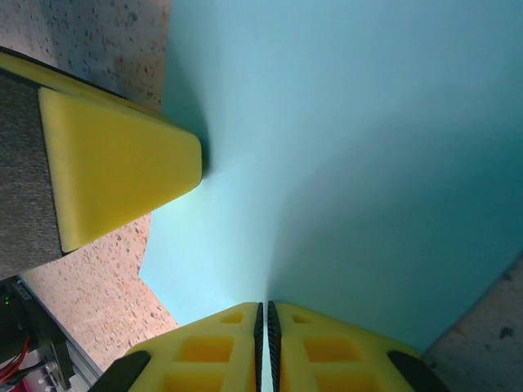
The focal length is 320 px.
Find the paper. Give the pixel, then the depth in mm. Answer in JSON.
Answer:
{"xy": [351, 147], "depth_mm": 64}

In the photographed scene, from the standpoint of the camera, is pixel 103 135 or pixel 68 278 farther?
pixel 68 278

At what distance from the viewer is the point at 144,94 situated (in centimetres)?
10.5

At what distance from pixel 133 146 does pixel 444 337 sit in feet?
0.256

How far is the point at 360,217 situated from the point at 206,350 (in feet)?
0.145

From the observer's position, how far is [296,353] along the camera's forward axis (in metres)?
0.061

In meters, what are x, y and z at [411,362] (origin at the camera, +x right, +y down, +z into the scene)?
(0.027, 0.030, 0.058)

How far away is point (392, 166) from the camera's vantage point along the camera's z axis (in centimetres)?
6.0

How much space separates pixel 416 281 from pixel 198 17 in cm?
8.0

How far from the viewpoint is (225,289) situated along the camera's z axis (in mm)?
106

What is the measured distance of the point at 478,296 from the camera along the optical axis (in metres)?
0.056

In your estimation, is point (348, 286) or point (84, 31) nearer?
point (348, 286)

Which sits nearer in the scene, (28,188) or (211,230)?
(28,188)

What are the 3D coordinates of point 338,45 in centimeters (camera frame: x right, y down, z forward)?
(1.4, -2.9, 6.0)

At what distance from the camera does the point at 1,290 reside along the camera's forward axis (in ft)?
1.137

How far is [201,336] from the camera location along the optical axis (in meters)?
0.069

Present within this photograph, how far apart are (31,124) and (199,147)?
1.55 inches

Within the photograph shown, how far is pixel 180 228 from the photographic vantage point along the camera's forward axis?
4.45 inches
